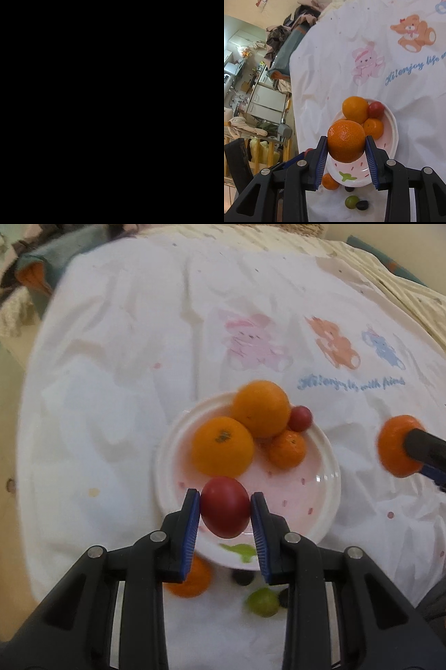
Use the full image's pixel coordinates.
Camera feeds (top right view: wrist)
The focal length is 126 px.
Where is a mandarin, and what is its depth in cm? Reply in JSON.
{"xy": [345, 140], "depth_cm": 10.5}
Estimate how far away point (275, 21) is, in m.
1.16
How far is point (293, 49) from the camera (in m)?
0.61
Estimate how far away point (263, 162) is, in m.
1.37
